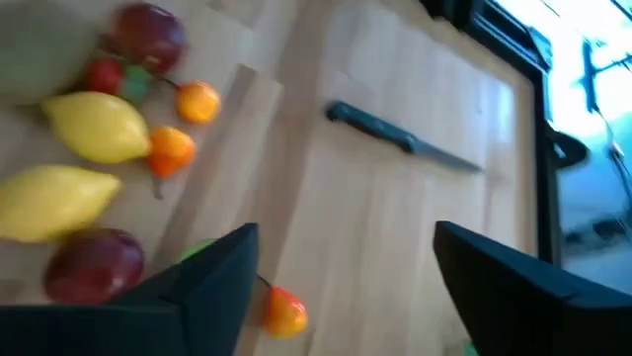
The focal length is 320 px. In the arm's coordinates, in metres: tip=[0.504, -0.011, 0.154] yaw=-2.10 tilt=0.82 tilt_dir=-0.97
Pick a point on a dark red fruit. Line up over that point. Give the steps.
Dark red fruit: at (150, 41)
Spot straight below the gripper: (251, 269)
Gap right in the picture ~ -0.091 m
Gap up in the picture ~ 0.140 m
Picture right, in the arm's axes = (cos(yaw), sin(yaw)) = (cos(-2.10), sin(-2.10)) = (-0.505, -0.863)
Picture up, in the arm's axes = (-sin(yaw), cos(yaw)) = (0.863, -0.505)
Move = gap right * picture right + gap up * picture up = -0.091 * (-0.505, -0.863) + 0.140 * (0.863, -0.505) = (0.167, 0.008) m
Goal = tip + move = (0.504, -0.011) + (0.167, 0.008) = (0.671, -0.003) m
Length of the move = sqrt(0.167**2 + 0.008**2) = 0.167 m
Lined up before the move (within 0.02 m)? 0.167 >= 0.02, so no
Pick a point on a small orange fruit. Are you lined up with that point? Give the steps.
Small orange fruit: at (198, 102)
Spot straight below the gripper: (251, 269)
Gap right in the picture ~ -0.055 m
Gap up in the picture ~ 0.114 m
Picture right, in the arm's axes = (cos(yaw), sin(yaw)) = (cos(-2.10), sin(-2.10)) = (-0.505, -0.863)
Picture up, in the arm's axes = (-sin(yaw), cos(yaw)) = (0.863, -0.505)
Move = gap right * picture right + gap up * picture up = -0.055 * (-0.505, -0.863) + 0.114 * (0.863, -0.505) = (0.126, -0.010) m
Goal = tip + move = (0.504, -0.011) + (0.126, -0.010) = (0.630, -0.021) m
Length of the move = sqrt(0.126**2 + (-0.010)**2) = 0.126 m
Lined up (within 0.02 m)? 0.126 >= 0.02, so no
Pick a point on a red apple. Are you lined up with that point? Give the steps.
Red apple: at (95, 267)
Spot straight below the gripper: (251, 269)
Gap right in the picture ~ -0.093 m
Gap up in the picture ~ -0.006 m
Picture right, in the arm's axes = (cos(yaw), sin(yaw)) = (cos(-2.10), sin(-2.10)) = (-0.505, -0.863)
Picture up, in the arm's axes = (-sin(yaw), cos(yaw)) = (0.863, -0.505)
Move = gap right * picture right + gap up * picture up = -0.093 * (-0.505, -0.863) + (-0.006) * (0.863, -0.505) = (0.042, 0.083) m
Goal = tip + move = (0.504, -0.011) + (0.042, 0.083) = (0.546, 0.072) m
Length of the move = sqrt(0.042**2 + 0.083**2) = 0.093 m
Lined up (within 0.02 m)? 0.093 >= 0.02, so no
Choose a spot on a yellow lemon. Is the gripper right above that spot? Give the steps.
Yellow lemon: at (100, 127)
Spot straight below the gripper: (251, 269)
Gap right in the picture ~ -0.107 m
Gap up in the picture ~ 0.074 m
Picture right, in the arm's axes = (cos(yaw), sin(yaw)) = (cos(-2.10), sin(-2.10)) = (-0.505, -0.863)
Picture up, in the arm's axes = (-sin(yaw), cos(yaw)) = (0.863, -0.505)
Move = gap right * picture right + gap up * picture up = -0.107 * (-0.505, -0.863) + 0.074 * (0.863, -0.505) = (0.118, 0.055) m
Goal = tip + move = (0.504, -0.011) + (0.118, 0.055) = (0.622, 0.044) m
Length of the move = sqrt(0.118**2 + 0.055**2) = 0.130 m
Lined up (within 0.02 m)? 0.130 >= 0.02, so no
